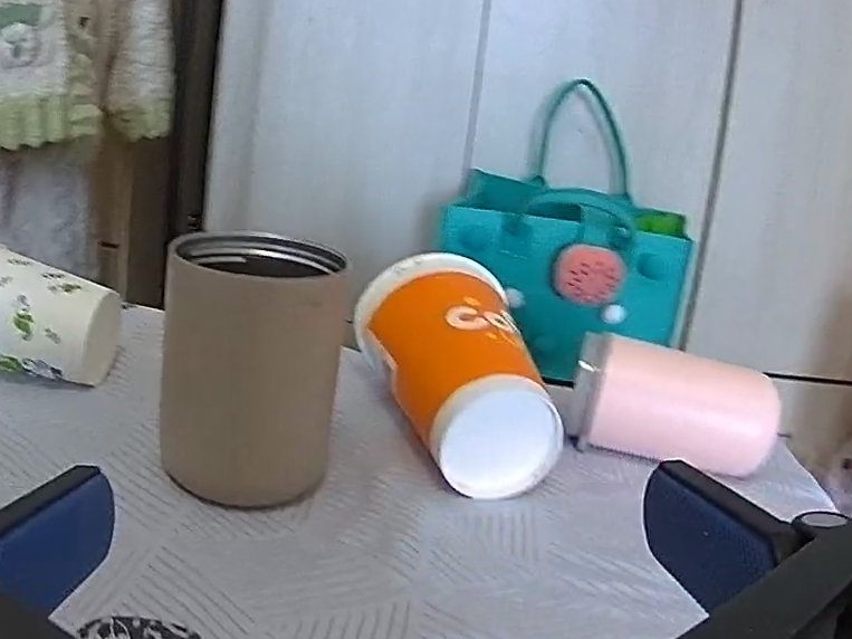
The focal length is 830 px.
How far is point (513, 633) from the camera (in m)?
0.27
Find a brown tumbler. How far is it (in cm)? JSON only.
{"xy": [257, 308], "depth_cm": 30.5}
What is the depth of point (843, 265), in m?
1.10
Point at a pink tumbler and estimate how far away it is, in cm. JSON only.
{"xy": [642, 400], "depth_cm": 40.6}
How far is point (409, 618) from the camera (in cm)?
27.4
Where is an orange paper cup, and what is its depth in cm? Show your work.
Location: (437, 330)
Edges: (404, 413), (520, 339)
Size in the image = √((520 − 404)² + (413 − 339)²) = 138 px
Real size ≈ 6.5 cm
Depth = focal length × real size / size in the image = 830 × 6.5 / 138 = 39.1 cm
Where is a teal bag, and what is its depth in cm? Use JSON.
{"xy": [580, 258], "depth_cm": 89.2}
